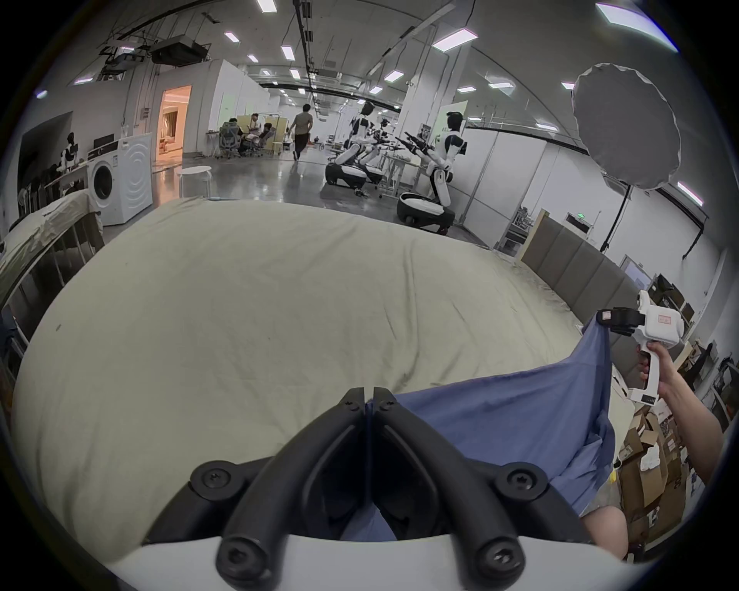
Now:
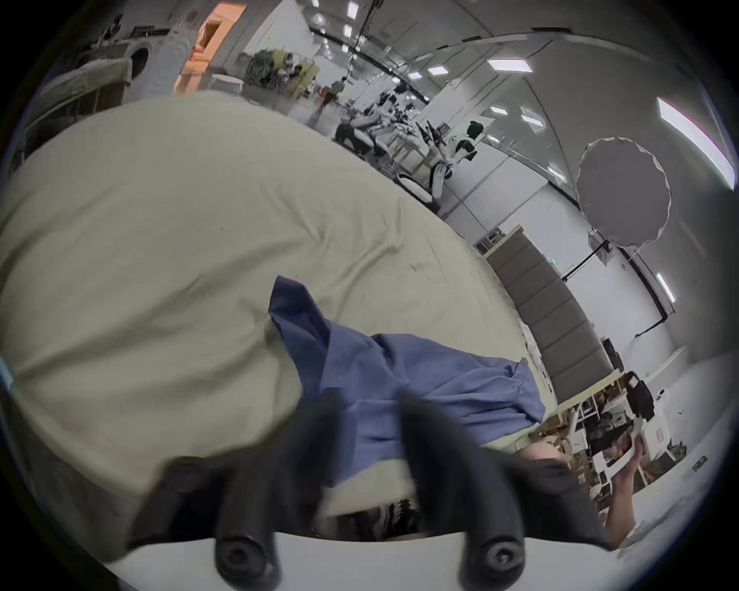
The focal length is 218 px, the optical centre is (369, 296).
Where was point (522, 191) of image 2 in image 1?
[527, 163]
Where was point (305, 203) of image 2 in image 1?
[270, 374]
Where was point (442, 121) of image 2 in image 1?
[421, 124]
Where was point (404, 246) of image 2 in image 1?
[421, 350]
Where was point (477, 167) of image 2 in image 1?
[474, 157]
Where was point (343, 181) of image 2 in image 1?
[323, 280]
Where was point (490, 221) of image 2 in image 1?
[509, 208]
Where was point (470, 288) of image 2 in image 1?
[517, 340]
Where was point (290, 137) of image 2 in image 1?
[252, 240]
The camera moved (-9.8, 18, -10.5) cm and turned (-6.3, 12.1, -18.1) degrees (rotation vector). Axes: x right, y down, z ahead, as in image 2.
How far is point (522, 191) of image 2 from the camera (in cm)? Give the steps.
In image 1: (527, 163)
Lens distortion: too large to triangulate
Depth ≈ 238.8 cm
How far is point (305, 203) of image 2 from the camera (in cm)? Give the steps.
In image 1: (270, 374)
Lens distortion: too large to triangulate
Depth ≈ 33.9 cm
